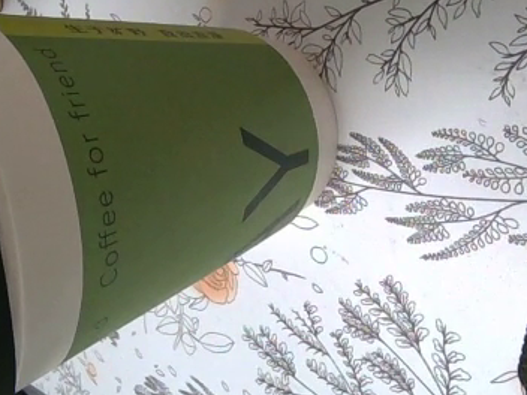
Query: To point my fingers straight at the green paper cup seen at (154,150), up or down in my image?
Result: up
